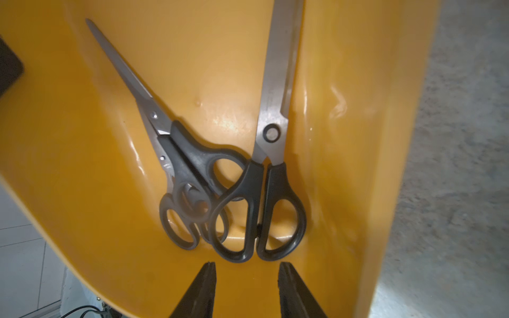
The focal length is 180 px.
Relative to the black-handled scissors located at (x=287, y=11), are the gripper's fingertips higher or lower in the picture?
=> Lower.
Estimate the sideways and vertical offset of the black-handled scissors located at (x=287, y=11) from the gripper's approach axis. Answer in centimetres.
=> 1.6 centimeters right / 10.9 centimeters up.
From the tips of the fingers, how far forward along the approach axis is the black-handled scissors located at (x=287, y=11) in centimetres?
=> 3.6 centimeters.
